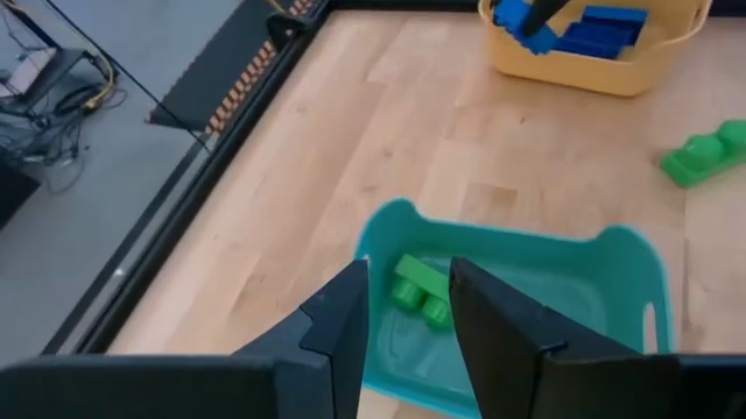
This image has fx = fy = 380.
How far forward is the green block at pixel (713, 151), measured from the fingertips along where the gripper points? Approximately 214 mm.
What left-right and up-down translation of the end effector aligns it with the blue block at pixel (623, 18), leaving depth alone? 253 mm to the right, then 116 mm up.
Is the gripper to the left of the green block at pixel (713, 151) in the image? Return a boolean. True
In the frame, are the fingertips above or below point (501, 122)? Below.
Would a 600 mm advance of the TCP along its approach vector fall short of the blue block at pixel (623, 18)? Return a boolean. False
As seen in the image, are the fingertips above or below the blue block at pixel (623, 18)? Below.
